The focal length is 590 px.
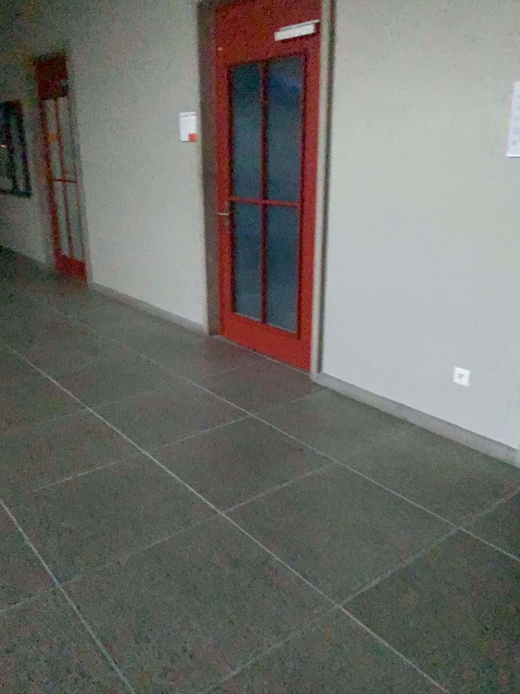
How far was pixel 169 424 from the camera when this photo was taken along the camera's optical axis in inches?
129

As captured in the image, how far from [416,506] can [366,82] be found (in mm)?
2164

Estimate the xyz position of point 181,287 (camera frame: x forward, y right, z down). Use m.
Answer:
(4.95, -0.66, -0.50)

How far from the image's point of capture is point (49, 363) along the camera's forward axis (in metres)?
4.16

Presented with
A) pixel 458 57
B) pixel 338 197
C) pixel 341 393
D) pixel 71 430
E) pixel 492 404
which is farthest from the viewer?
pixel 341 393

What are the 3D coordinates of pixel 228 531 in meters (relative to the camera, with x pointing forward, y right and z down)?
(2.36, -0.12, 0.73)

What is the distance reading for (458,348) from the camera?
119 inches

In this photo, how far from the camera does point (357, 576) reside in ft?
6.94

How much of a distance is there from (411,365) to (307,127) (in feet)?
5.13

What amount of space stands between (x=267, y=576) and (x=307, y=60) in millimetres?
2884

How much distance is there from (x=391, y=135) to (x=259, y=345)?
6.08 feet

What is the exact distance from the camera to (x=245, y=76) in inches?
158

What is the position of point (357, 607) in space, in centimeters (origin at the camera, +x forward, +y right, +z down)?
(198, 32, 86)

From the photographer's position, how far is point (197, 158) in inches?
177

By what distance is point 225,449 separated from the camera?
9.84ft

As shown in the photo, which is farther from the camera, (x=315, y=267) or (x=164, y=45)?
(x=164, y=45)

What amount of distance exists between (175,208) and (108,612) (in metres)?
3.49

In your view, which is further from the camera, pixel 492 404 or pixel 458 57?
pixel 492 404

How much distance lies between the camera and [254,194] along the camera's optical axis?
4.17 meters

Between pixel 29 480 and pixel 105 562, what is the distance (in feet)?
2.39

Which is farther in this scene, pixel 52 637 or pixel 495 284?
pixel 495 284

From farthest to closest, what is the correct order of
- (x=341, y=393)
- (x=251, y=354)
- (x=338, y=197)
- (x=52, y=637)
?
(x=251, y=354) → (x=341, y=393) → (x=338, y=197) → (x=52, y=637)

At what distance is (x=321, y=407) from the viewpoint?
11.4 feet
